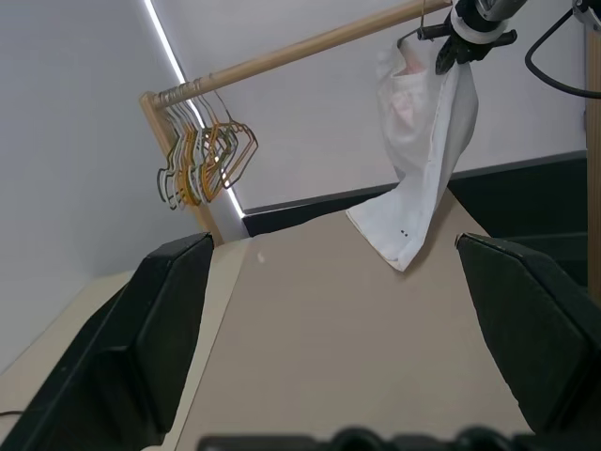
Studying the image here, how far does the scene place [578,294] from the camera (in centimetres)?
6.7

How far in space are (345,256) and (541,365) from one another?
51.0cm

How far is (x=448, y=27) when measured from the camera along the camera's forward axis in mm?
444

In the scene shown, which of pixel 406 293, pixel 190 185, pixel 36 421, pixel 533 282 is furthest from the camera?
pixel 190 185

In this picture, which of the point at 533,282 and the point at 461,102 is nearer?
the point at 533,282

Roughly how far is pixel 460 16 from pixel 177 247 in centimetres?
46.5

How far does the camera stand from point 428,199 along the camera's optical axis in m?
0.53

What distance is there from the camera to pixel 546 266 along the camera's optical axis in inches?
2.96

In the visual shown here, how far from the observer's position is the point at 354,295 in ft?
1.59

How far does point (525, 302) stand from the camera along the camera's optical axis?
0.07 metres

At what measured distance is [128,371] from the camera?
62mm

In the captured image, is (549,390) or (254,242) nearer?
(549,390)

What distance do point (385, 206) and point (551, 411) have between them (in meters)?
0.63

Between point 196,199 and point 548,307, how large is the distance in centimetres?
62.1

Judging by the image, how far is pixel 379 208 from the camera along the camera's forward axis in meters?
0.69

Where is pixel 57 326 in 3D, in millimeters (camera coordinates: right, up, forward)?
(-451, -185, 678)

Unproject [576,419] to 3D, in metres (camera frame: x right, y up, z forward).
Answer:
(0.048, -0.034, 0.064)

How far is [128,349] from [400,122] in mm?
576

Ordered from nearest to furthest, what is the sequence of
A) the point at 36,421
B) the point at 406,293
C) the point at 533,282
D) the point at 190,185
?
the point at 36,421, the point at 533,282, the point at 406,293, the point at 190,185

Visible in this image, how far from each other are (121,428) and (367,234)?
0.57 meters

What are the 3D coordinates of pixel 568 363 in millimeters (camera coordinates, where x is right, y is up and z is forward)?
(46, -24, 63)

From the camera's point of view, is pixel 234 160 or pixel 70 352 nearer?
pixel 70 352

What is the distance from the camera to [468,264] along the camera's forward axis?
0.10m
